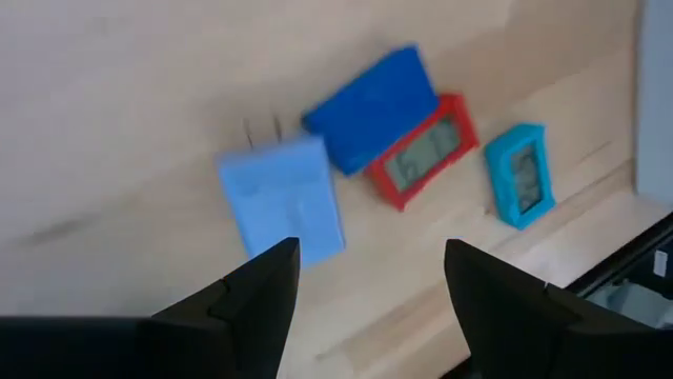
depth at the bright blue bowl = No bright blue bowl in this image.
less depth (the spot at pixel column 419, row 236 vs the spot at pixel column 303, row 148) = The spot at pixel column 303, row 148.
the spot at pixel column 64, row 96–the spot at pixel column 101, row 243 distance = 6cm.
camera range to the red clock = 18cm.
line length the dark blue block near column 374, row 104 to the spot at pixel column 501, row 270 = 10cm.
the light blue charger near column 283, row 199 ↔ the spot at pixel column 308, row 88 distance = 6cm.
